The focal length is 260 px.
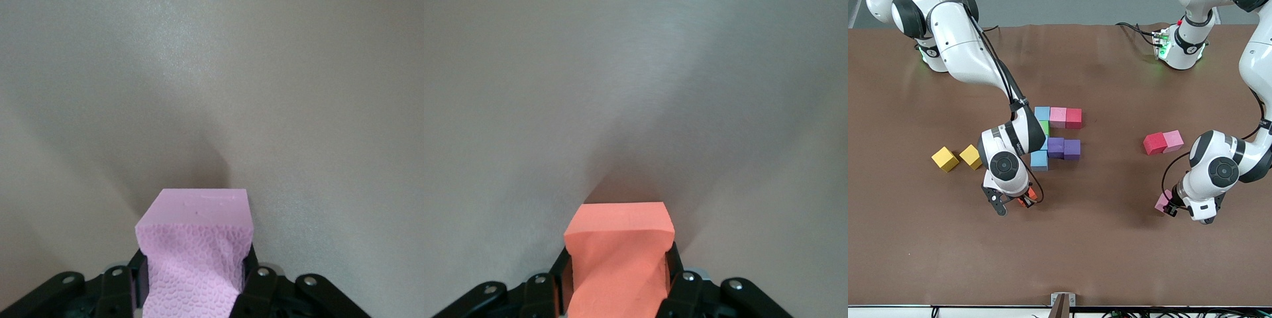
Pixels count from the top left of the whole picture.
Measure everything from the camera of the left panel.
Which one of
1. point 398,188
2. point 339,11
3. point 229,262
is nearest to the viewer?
point 229,262

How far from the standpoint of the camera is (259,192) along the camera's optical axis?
0.213 metres

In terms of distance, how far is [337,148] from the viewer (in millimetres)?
206

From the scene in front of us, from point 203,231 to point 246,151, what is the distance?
9.7 centimetres

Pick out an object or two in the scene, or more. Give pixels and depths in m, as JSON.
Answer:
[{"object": "pink block", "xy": [196, 225], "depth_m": 0.126}]

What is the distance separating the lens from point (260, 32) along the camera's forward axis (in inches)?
7.63

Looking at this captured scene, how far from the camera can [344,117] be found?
0.203 m

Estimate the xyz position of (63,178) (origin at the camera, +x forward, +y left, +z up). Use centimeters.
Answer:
(21.3, 12.6, -1.4)

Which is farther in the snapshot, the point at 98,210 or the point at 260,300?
the point at 98,210

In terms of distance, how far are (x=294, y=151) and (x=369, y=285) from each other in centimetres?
14.0

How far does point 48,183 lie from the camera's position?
0.702 feet

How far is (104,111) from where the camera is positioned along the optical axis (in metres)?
0.204

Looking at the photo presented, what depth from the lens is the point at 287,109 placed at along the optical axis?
0.202m

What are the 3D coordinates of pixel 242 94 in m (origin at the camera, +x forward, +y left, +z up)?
(0.201, -0.023, 0.052)

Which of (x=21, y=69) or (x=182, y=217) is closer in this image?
(x=182, y=217)

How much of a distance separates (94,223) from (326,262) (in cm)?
20.3

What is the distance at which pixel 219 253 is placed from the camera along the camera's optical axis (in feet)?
0.422

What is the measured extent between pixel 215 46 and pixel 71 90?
11.9 cm
